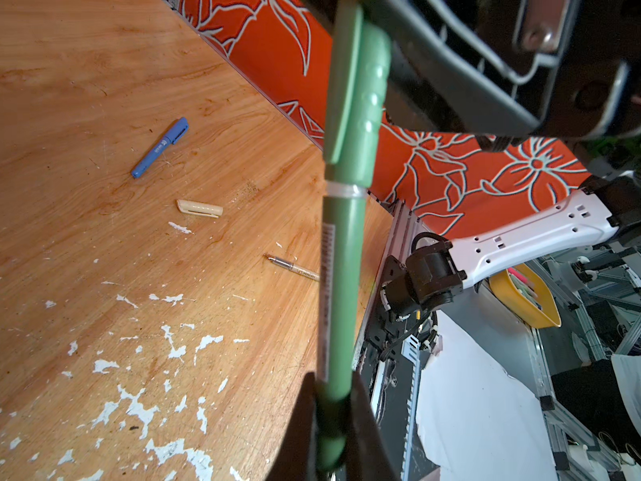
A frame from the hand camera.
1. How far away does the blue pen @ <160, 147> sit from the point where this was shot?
It's 392mm away.
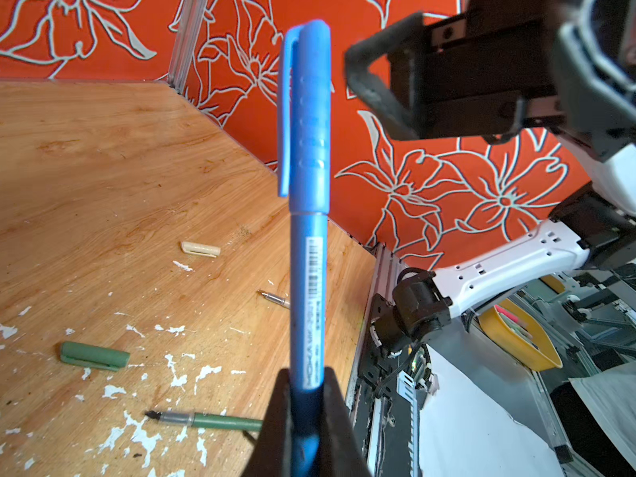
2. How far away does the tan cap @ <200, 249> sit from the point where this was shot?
It's 403mm away.
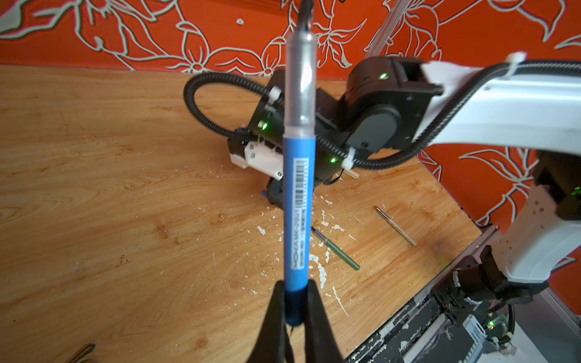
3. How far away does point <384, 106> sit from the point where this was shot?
It's 172mm away.
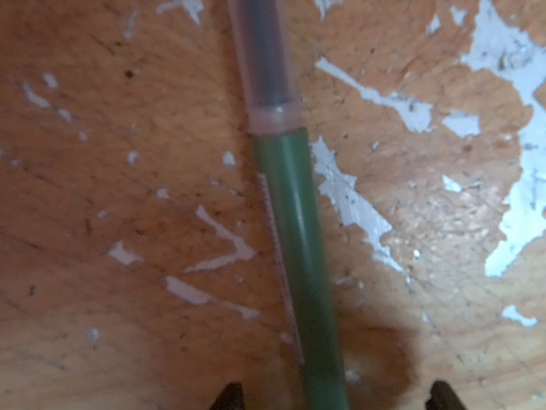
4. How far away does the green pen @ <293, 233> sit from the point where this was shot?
It's 84mm away.
